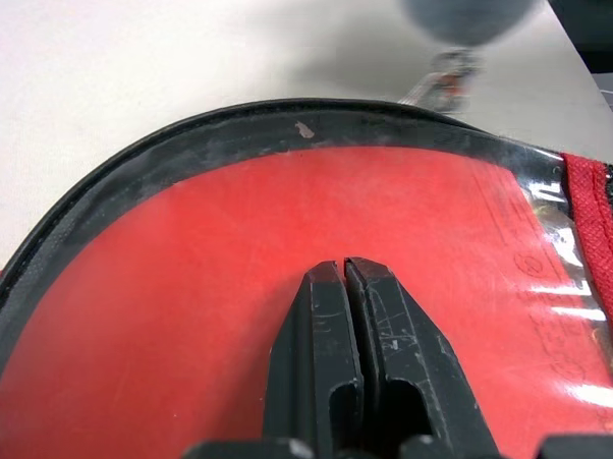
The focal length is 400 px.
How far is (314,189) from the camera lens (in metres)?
0.13

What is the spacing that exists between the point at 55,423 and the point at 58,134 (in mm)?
135

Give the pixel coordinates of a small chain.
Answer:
[442,77]

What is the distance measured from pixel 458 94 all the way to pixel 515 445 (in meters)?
0.16

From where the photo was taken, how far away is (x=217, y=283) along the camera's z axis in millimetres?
106

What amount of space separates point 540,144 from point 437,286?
0.11 meters

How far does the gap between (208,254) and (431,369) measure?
69 mm

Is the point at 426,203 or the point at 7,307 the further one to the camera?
the point at 426,203

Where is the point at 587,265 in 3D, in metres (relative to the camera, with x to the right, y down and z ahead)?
(0.084, 0.011, 0.120)

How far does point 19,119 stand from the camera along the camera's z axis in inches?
7.15

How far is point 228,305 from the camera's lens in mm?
103

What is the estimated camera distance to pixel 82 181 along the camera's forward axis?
12.5 cm

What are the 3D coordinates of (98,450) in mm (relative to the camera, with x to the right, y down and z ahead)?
(-44, 47, 84)

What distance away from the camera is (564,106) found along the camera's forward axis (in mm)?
201

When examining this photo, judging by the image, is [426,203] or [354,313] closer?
[354,313]

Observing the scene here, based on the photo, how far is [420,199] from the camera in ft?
0.43

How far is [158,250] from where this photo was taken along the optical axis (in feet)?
0.36

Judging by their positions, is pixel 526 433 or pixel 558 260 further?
pixel 558 260
